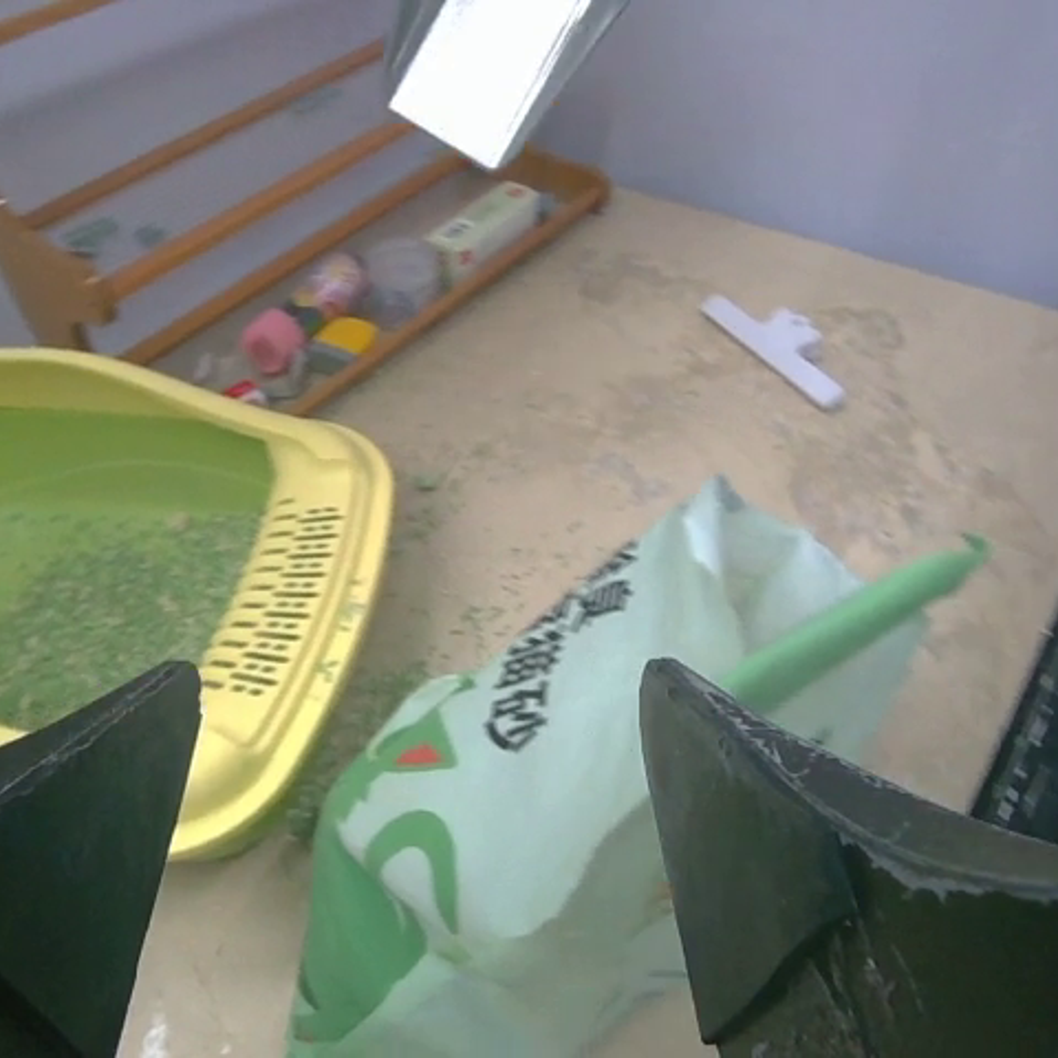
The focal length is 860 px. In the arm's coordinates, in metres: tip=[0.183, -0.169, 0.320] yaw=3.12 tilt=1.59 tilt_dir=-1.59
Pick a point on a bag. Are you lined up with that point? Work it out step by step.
Bag: at (494, 920)
Going straight down, the gripper lands at: (485, 951)
Offset right in the image: about 0.004 m
Offset up in the image: about 0.007 m
Image right, in the arm's axes = (cos(yaw), sin(yaw)) = (cos(3.12), sin(3.12)) = (-1.000, 0.022)
Image up, in the arm's axes = (-sin(yaw), cos(yaw)) = (-0.022, -1.000)
Move = offset right * image right + offset up * image up = 0.004 * (-1.000, 0.022) + 0.007 * (-0.022, -1.000) = (-0.004, -0.007) m
Goal = tip + move = (0.183, -0.169) + (-0.004, -0.007) = (0.179, -0.176) m
Length of the move = sqrt((-0.004)^2 + (-0.007)^2) = 0.008 m
Lined up (within 0.02 m)? 0.008 < 0.02, so yes
